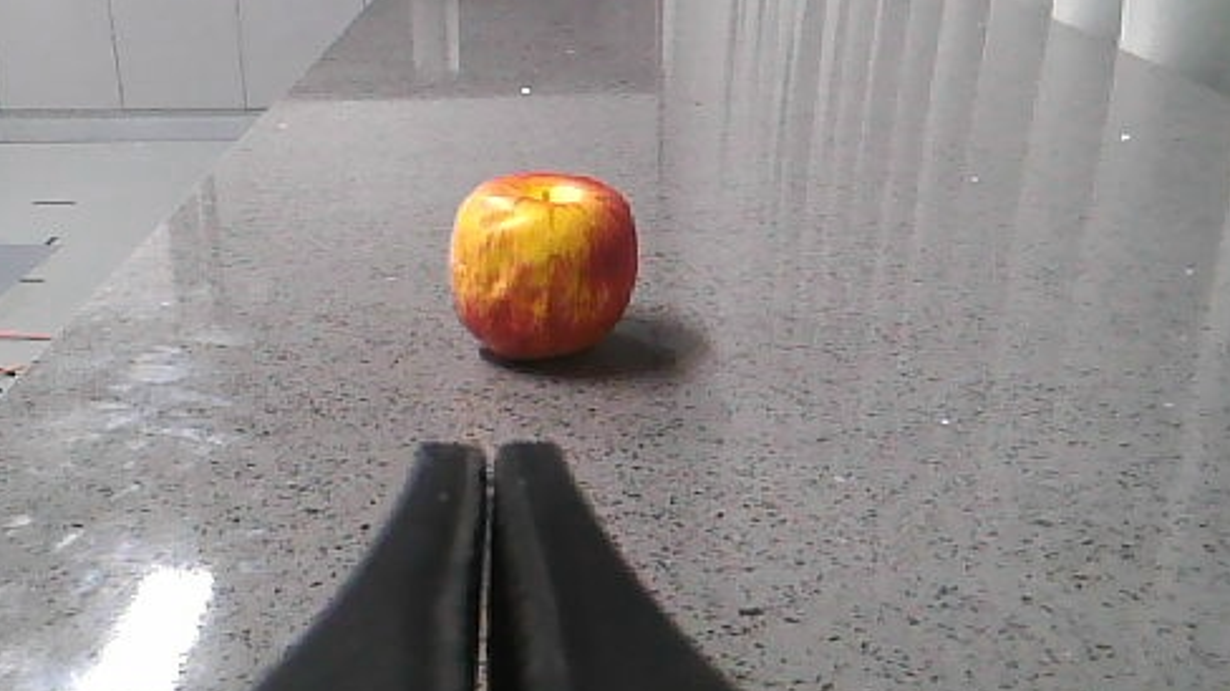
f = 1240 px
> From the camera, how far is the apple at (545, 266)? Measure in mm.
437mm
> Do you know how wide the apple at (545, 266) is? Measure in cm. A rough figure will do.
7cm
